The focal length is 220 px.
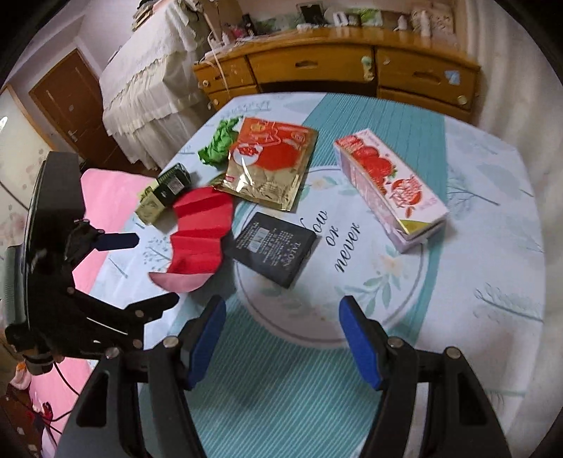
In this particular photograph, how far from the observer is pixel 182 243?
24.2 centimetres

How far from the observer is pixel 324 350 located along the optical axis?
161mm

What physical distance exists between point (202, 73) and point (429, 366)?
1145 millimetres

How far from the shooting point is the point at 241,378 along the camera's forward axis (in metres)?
0.166

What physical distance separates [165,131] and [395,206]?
147.5 centimetres

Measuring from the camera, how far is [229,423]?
145 mm

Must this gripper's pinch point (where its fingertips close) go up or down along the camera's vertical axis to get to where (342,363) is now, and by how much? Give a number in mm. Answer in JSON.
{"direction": "down", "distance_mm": 62}

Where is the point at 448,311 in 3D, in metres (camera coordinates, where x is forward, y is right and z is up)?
(0.141, 0.146, -0.060)

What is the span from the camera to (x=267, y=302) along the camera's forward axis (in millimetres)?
193

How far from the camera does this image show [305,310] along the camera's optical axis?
0.181 meters

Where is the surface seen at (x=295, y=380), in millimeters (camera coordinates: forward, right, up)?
(154, 11, -115)

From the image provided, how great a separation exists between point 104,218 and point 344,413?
3.001ft

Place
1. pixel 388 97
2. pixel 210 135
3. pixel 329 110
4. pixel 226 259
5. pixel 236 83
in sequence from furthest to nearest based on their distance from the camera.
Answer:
pixel 236 83 → pixel 388 97 → pixel 210 135 → pixel 329 110 → pixel 226 259

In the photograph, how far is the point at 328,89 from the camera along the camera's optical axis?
61.8cm

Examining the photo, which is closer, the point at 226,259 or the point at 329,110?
the point at 226,259

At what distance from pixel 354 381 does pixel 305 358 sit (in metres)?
0.047

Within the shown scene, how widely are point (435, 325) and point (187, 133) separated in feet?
4.371

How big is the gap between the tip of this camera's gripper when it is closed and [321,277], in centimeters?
7.0

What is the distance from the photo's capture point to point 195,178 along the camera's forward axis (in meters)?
0.313

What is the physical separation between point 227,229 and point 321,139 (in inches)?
7.03

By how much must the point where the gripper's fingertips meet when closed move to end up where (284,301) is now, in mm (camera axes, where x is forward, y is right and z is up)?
(60, 0, -17)

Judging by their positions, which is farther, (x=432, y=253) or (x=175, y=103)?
(x=175, y=103)

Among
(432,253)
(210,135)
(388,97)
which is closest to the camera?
(432,253)

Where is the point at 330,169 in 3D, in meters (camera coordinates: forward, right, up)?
(0.245, 0.057, 0.087)

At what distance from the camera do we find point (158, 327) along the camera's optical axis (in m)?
0.210

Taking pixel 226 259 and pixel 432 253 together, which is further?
pixel 226 259

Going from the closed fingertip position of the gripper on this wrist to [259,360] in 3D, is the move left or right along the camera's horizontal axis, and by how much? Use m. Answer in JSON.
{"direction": "left", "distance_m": 0.021}
